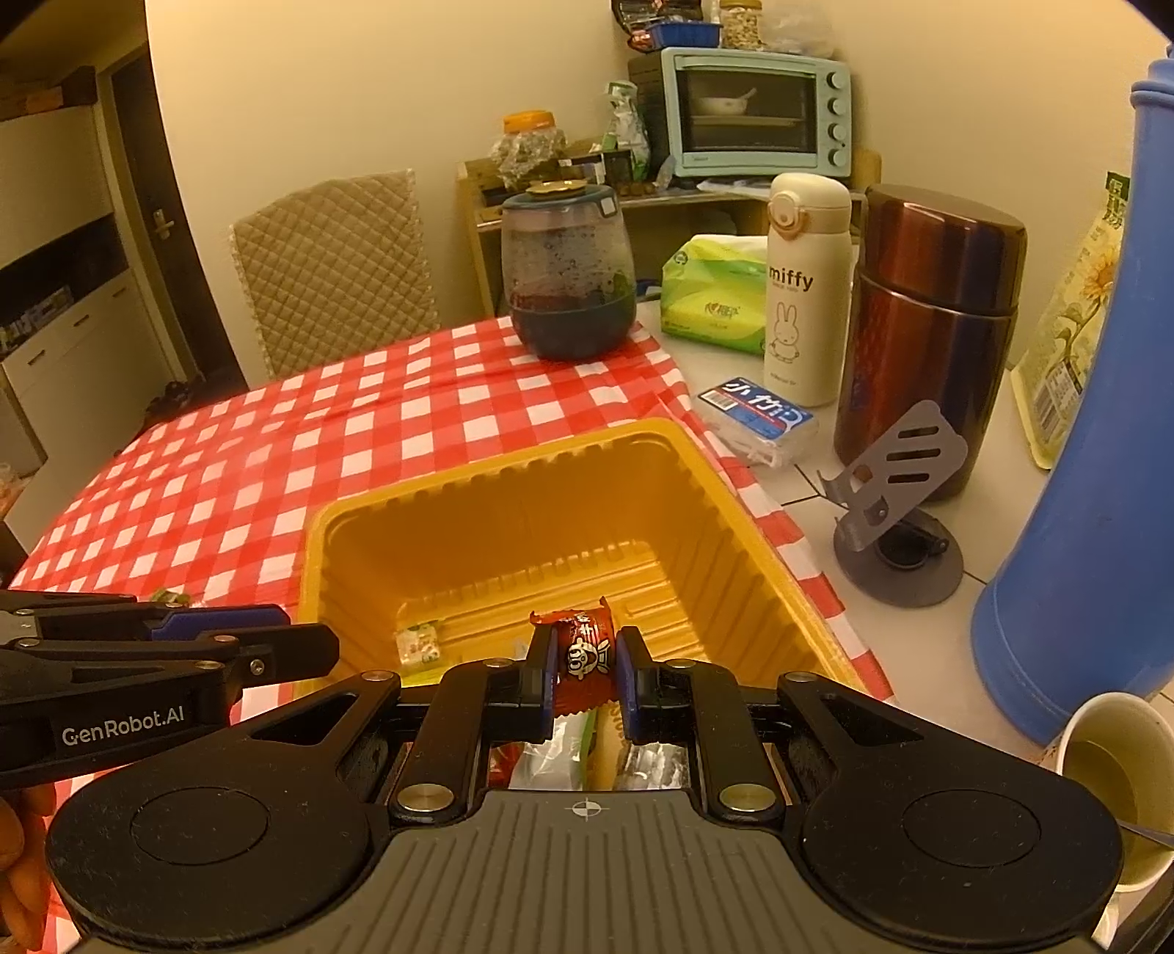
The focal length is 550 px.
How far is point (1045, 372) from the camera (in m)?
0.347
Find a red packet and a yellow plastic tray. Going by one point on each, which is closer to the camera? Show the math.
Red packet: at (585, 634), depth ≈ 13.2 cm
Yellow plastic tray: at (625, 514), depth ≈ 32.1 cm
Compare the depths: 13.2 < 32.1
Closer: red packet
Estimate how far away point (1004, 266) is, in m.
0.219
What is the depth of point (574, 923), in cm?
3.9
